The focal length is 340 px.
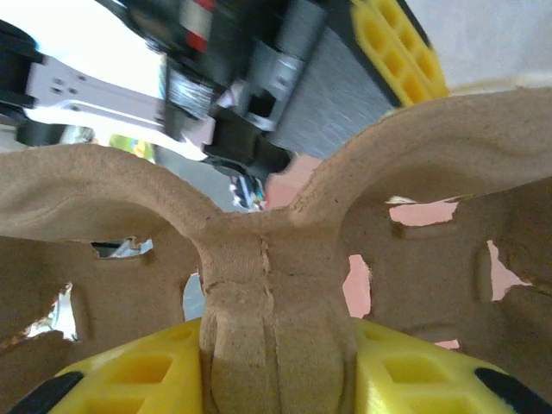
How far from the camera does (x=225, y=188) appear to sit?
64.6cm

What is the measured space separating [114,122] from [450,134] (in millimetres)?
395

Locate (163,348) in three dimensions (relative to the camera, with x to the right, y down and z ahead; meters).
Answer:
(-0.023, 0.030, 0.073)

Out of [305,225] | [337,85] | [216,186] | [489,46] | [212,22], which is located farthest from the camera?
[216,186]

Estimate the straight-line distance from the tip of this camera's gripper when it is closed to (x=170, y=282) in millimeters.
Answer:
39

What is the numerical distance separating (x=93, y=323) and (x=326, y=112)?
109 mm

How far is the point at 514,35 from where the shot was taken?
1.146 ft

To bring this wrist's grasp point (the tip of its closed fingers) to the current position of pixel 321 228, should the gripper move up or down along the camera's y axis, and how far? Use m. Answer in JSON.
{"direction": "up", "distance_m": 0.031}

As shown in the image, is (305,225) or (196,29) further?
(196,29)

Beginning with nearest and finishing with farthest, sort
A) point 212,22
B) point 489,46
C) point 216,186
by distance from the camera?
point 212,22, point 489,46, point 216,186

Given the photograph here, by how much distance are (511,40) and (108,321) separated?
441 millimetres

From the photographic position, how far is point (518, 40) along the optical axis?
34.6 centimetres

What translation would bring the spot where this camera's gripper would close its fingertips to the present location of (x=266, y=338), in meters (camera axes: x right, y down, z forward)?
(-0.003, -0.008, -0.024)

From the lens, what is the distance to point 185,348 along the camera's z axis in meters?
0.07

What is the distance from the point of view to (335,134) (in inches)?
5.17

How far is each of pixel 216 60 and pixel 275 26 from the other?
0.088 ft

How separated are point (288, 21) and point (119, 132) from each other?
13.97 inches

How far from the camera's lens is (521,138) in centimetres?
6.9

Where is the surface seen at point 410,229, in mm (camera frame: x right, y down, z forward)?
(42, 6, 101)

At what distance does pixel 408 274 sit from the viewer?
10.3 cm

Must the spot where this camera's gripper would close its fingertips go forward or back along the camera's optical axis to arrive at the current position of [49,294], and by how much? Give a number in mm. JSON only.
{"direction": "forward", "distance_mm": 18}

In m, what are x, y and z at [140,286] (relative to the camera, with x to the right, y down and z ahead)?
(-0.042, 0.025, 0.108)

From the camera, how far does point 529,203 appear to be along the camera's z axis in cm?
10.0

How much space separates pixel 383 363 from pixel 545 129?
0.06 metres

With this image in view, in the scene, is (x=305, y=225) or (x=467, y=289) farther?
(x=467, y=289)

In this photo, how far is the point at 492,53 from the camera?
36.1cm

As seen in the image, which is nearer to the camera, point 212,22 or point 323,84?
point 212,22
